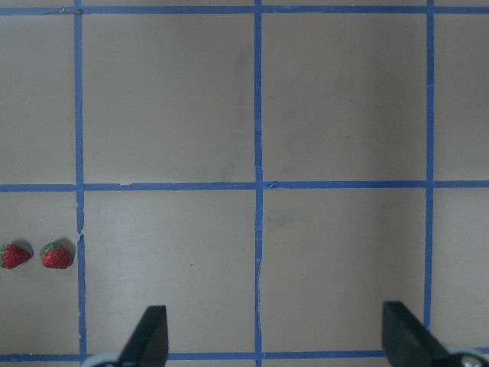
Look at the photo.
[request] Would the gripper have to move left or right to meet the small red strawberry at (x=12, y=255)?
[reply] left
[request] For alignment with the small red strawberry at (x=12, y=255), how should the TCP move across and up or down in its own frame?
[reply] 31.9 centimetres left / 6.6 centimetres down
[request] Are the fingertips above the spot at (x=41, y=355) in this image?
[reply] yes
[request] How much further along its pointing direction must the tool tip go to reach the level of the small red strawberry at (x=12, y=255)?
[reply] approx. 29.2 centimetres
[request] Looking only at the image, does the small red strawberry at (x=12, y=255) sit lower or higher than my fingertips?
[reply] higher
